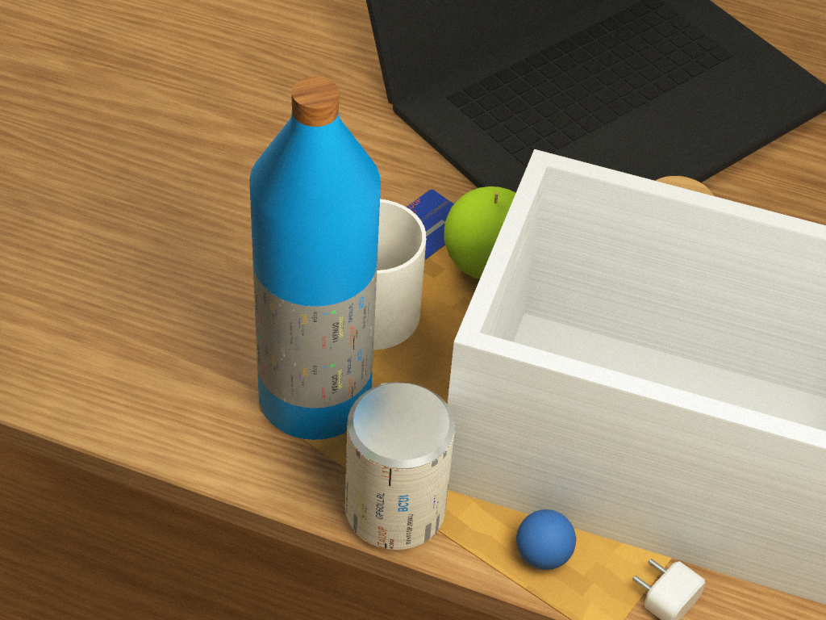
Please determine how far apart the bottle near <314, 266> and point <659, 129> are. In metres, please. Roughly is fine. Answer: 0.5 metres.
What's the z-distance of the charger near <672, 591> from the camera (metres)? Roughly is fine. Answer: 1.1 metres.
Which of these is closer to the viewer: the laptop near <587, 84> or the ball near <546, 539>? Answer: The ball.
How far apart, point to point, are the charger near <672, 591> and the laptop near <587, 84> (metres)? Roughly is fine. Answer: 0.5 metres.
how much further is point <659, 129> than point <782, 551> from the cam
In metres, please. Roughly is fine. Answer: 0.3 metres.
The bottle near <314, 266> — depth (metres)? Roughly is fine. Answer: 1.1 metres.
Between point <773, 471> and point <479, 122>, which is further from where the shot was taken? Answer: Point <479, 122>.
How far is point <394, 377> from where the picture was taken (metres)? Roughly is fine. Answer: 1.2 metres.
